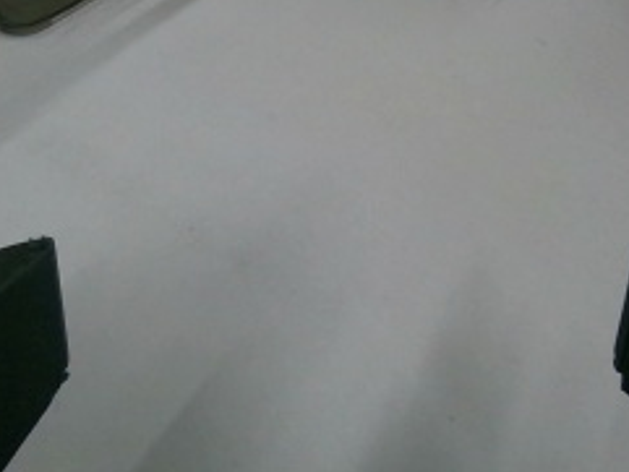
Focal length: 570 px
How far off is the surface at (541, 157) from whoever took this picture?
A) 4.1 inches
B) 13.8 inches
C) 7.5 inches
C
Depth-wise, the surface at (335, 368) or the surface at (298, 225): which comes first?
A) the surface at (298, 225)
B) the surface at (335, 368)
B
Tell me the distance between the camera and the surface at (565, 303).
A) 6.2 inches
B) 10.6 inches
A
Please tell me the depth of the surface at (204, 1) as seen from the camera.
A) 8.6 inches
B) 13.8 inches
A
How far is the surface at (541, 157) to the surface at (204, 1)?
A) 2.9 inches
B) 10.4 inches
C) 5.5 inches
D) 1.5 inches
C
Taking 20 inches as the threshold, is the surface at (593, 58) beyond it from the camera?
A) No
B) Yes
A
